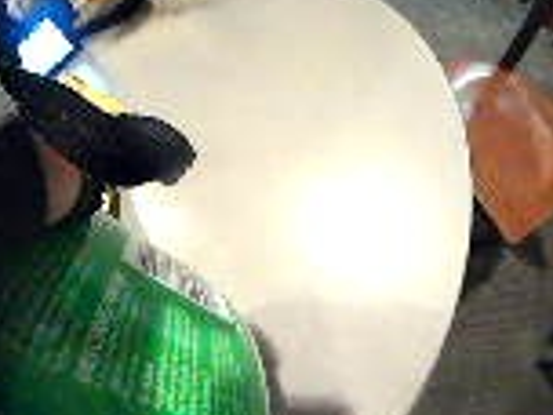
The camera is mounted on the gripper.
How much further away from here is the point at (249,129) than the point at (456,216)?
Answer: 6 centimetres
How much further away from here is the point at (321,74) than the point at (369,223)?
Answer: 5 centimetres
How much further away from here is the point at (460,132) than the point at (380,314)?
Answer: 3 centimetres
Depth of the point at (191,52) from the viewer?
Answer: 26 centimetres
